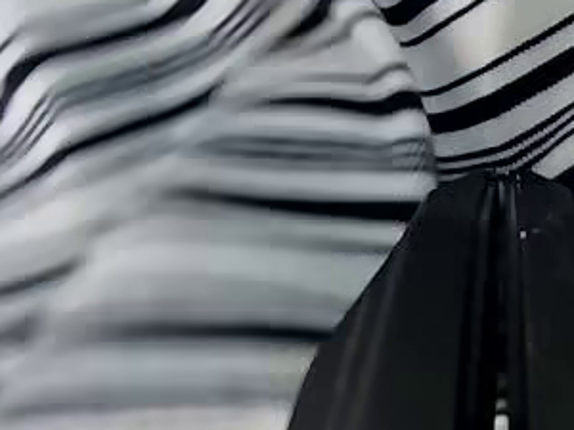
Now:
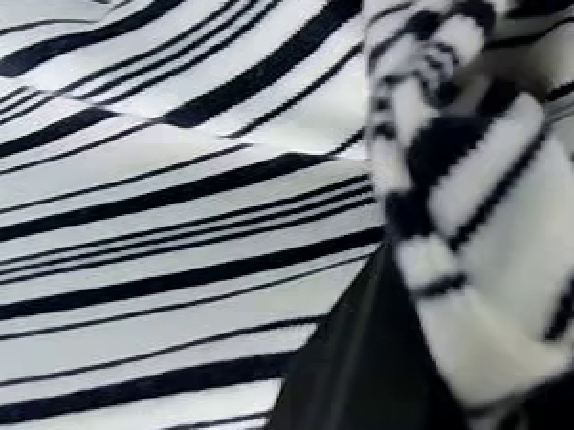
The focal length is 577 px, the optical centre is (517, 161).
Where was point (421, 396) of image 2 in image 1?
on the gripper
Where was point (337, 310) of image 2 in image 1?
on the gripper
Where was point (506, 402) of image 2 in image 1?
moved
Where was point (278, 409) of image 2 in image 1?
on the gripper
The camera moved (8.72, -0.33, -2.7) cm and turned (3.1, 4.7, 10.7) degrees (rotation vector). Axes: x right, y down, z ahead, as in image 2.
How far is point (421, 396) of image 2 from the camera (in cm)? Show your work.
Match in image 1: it moves with the camera, so can't triangulate
Estimated depth ~ 5.8 cm
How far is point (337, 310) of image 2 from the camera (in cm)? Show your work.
Match in image 1: it moves with the camera, so can't triangulate
Estimated depth ~ 6.8 cm
